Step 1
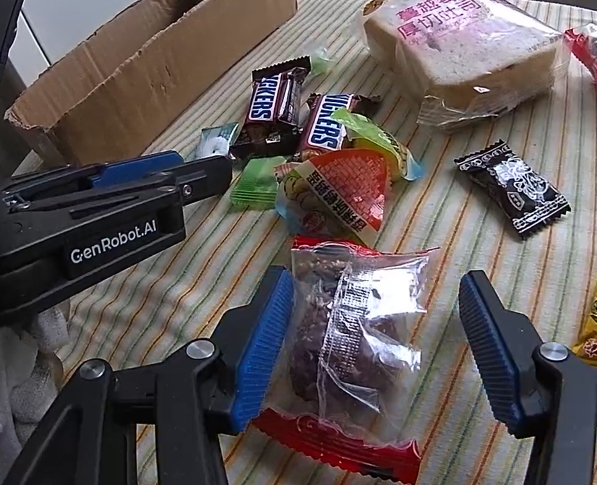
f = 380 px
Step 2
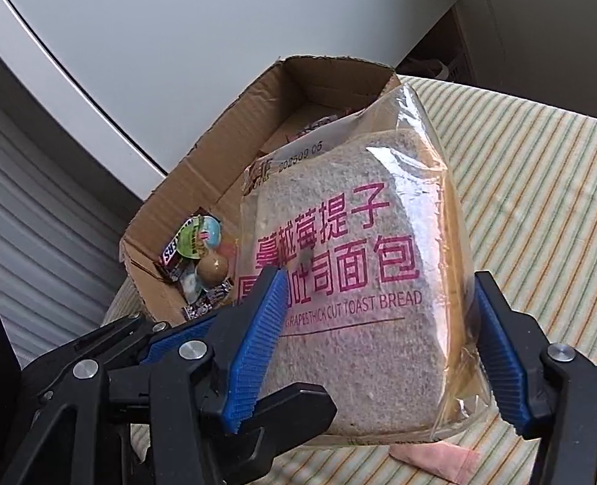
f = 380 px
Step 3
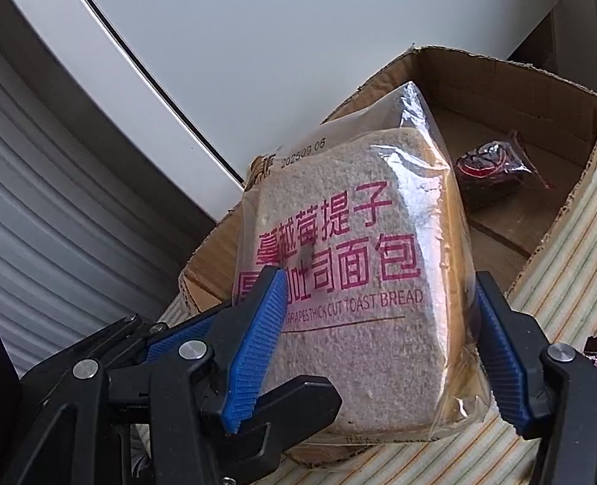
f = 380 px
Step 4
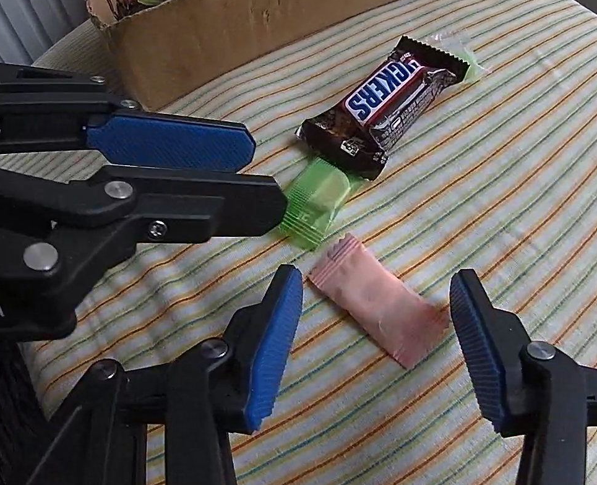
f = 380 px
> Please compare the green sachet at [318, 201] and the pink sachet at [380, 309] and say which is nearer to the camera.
The pink sachet
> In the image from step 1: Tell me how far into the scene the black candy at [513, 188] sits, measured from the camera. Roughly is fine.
Roughly 13 cm
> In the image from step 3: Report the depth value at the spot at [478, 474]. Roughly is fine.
Roughly 16 cm
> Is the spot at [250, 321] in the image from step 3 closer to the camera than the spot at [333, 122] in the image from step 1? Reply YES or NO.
YES
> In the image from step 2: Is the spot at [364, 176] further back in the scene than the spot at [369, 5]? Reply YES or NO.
NO
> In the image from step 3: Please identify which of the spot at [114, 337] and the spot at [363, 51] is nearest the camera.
The spot at [114, 337]
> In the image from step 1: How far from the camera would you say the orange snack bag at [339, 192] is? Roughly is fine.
Roughly 14 cm
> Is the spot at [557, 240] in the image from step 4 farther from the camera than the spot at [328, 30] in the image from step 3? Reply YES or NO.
NO
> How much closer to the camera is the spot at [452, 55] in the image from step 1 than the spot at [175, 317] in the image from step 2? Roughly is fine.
13 cm
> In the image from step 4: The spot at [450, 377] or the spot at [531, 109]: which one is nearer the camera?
The spot at [450, 377]
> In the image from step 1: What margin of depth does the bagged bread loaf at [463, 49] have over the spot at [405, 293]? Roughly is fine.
Roughly 4 cm
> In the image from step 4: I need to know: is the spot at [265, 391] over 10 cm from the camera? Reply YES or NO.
NO
